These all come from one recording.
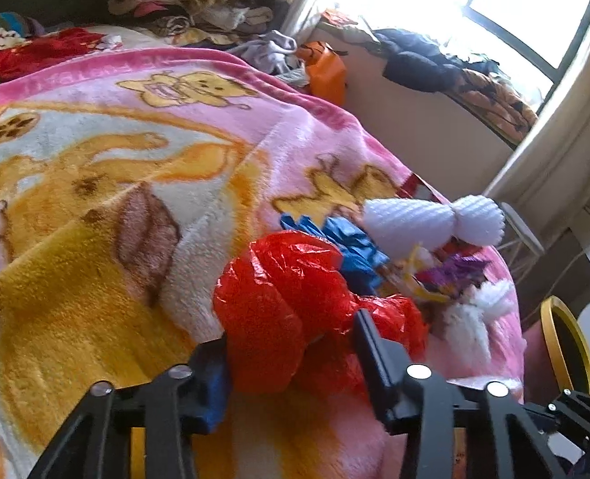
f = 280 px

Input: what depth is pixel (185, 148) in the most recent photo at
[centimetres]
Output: 24.9 cm
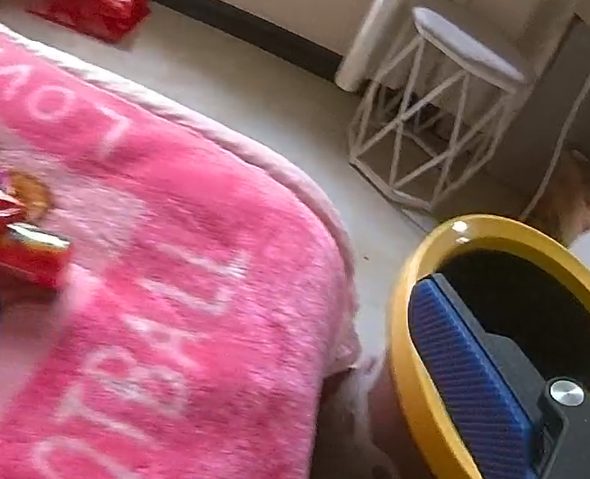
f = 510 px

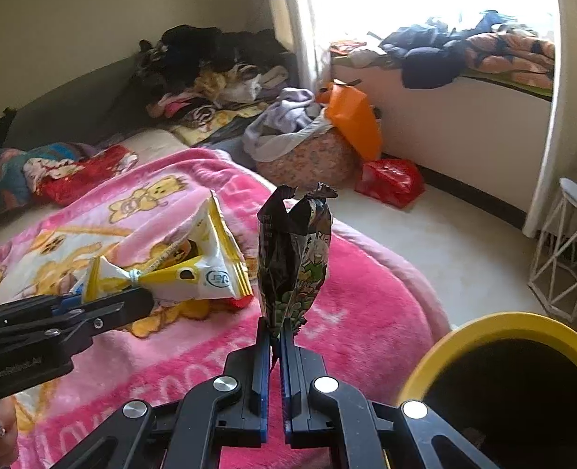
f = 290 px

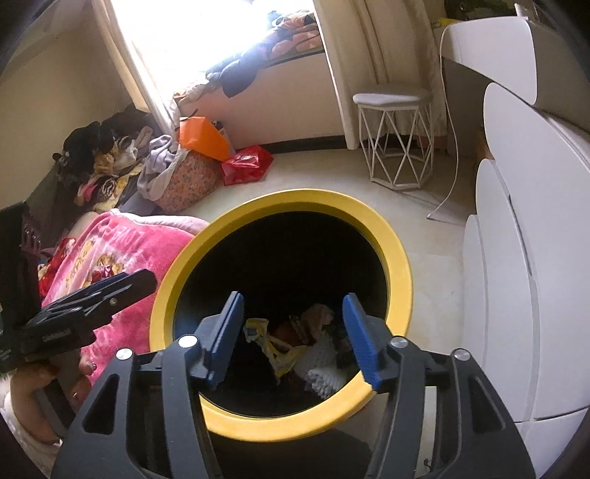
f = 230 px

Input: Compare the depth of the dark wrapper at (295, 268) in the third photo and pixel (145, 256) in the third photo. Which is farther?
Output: Pixel (145, 256) in the third photo
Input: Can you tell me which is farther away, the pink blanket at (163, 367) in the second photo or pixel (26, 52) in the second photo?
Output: Pixel (26, 52) in the second photo
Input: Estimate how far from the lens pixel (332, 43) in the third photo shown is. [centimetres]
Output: 163.0 cm
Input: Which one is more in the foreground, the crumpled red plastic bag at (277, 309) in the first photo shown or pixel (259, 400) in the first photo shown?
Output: The crumpled red plastic bag at (277, 309) in the first photo shown
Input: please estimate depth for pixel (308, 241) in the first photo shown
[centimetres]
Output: 11.8 cm
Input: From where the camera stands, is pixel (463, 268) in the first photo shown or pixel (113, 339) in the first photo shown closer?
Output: Pixel (113, 339) in the first photo shown
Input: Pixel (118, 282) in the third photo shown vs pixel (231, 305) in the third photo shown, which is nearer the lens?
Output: Pixel (118, 282) in the third photo shown
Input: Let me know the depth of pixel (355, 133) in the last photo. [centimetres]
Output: 99.8 cm
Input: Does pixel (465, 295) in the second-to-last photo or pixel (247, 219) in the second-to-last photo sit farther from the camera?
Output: Pixel (465, 295) in the second-to-last photo
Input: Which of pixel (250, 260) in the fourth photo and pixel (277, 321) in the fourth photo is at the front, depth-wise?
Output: Pixel (250, 260) in the fourth photo
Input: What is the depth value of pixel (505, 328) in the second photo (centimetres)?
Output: 45.5 cm
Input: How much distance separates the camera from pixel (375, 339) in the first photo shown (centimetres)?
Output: 9.0 cm
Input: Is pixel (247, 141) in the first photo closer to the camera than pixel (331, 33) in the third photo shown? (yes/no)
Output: Yes
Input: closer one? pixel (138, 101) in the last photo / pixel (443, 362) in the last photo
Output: Pixel (443, 362) in the last photo
